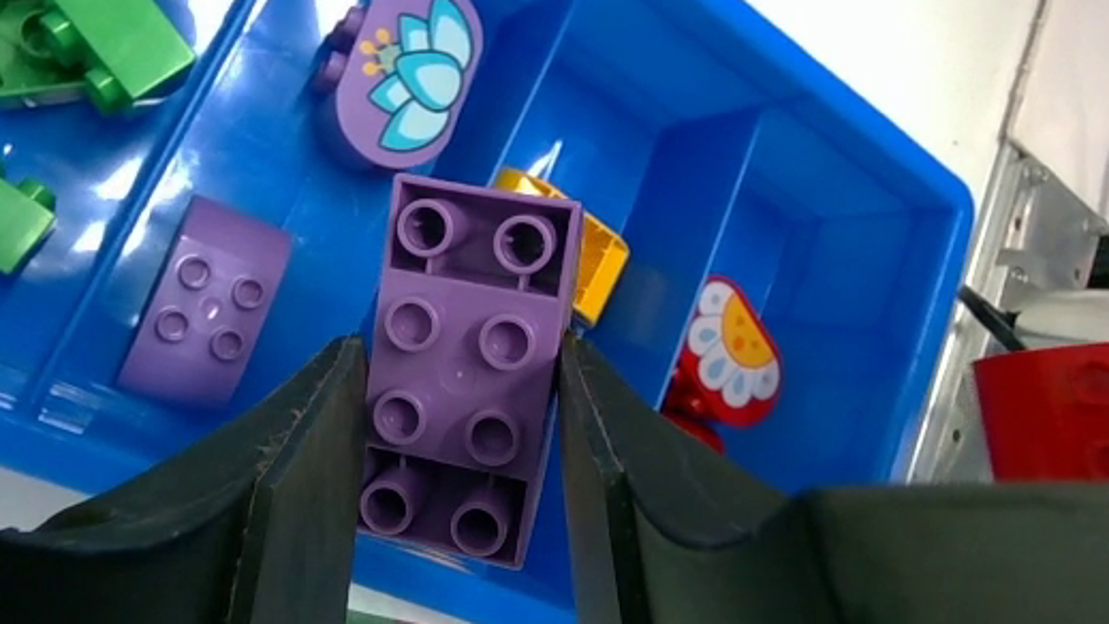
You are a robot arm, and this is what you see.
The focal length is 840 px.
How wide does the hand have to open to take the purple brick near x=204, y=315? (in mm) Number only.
32
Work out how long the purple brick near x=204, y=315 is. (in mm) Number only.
57
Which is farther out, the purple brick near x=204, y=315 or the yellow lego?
yellow lego
